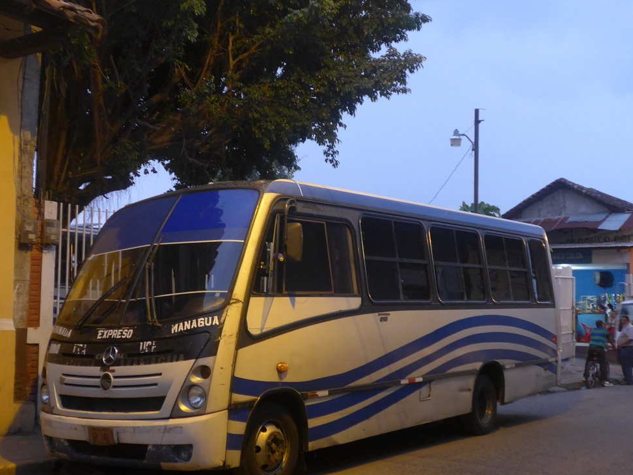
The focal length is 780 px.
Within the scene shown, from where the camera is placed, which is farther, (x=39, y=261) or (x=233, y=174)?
(x=233, y=174)

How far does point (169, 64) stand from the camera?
1481 cm

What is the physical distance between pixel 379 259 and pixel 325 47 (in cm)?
696

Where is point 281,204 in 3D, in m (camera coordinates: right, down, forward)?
(-0.33, -0.31, 7.28)

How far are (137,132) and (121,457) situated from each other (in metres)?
9.23

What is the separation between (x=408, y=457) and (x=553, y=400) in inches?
285

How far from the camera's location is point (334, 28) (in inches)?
572

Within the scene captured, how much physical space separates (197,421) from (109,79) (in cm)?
897

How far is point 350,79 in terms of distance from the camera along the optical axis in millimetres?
14439

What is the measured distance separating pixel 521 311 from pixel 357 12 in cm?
682

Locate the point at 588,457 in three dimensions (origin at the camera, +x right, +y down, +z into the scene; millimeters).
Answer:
(3031, 2449, 8729)

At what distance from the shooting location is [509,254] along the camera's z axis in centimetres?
1124

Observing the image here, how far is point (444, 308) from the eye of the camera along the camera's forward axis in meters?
9.60

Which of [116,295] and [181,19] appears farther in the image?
[181,19]

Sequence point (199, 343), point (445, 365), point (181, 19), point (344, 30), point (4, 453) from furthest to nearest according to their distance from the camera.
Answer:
point (344, 30), point (181, 19), point (445, 365), point (4, 453), point (199, 343)

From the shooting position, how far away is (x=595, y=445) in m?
9.52

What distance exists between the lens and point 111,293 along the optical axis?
7.13m

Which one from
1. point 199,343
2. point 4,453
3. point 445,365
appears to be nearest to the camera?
point 199,343

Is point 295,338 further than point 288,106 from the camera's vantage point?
No

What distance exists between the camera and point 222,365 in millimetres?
6412

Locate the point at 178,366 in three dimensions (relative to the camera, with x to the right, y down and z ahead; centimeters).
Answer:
(-114, 107, 638)

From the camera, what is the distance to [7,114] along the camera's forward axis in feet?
31.0

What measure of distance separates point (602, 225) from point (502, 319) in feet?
77.8
